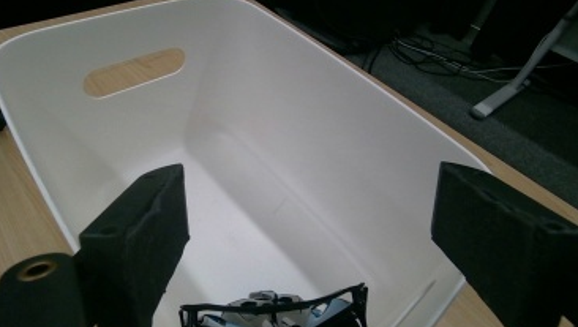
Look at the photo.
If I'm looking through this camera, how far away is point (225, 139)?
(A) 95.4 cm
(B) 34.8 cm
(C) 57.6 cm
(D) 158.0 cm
(B) 34.8 cm
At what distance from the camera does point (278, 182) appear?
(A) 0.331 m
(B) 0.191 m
(A) 0.331 m
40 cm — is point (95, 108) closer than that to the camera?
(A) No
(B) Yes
(B) Yes
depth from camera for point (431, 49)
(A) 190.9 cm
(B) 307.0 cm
(A) 190.9 cm
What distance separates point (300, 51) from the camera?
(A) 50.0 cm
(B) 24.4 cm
(B) 24.4 cm
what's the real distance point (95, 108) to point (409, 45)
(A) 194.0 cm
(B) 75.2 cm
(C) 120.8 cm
(A) 194.0 cm
